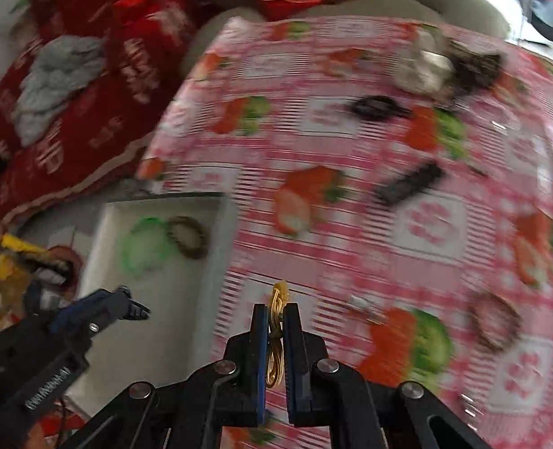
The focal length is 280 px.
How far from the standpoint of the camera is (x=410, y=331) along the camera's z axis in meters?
0.200

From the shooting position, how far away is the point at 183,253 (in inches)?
11.46

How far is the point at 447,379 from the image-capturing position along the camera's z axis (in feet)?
0.563

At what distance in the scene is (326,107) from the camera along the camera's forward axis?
0.326m

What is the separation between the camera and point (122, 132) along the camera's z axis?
97.9cm

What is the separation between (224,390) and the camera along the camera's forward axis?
0.066m

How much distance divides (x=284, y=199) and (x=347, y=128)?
114 mm

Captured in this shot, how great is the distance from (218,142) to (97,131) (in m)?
0.944

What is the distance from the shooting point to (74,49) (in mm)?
899

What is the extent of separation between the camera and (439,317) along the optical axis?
196 mm

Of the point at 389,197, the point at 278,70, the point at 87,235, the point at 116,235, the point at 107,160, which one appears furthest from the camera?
the point at 87,235

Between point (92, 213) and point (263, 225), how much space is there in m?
1.394

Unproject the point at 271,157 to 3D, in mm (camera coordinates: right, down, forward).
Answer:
(-5, -79, 318)

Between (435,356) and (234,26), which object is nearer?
(435,356)

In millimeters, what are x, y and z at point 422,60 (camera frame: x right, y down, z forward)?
(181, -209, 265)

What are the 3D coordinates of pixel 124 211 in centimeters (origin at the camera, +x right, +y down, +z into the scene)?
(-21.3, -2.2, 34.7)

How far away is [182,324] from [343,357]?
0.163 m

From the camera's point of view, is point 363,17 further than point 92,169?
No

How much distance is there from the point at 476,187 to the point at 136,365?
16.47 inches

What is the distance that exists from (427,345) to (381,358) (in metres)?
0.042

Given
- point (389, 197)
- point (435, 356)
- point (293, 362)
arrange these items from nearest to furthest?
point (293, 362)
point (435, 356)
point (389, 197)

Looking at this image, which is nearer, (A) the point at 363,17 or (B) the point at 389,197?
(B) the point at 389,197

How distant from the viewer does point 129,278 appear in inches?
12.14
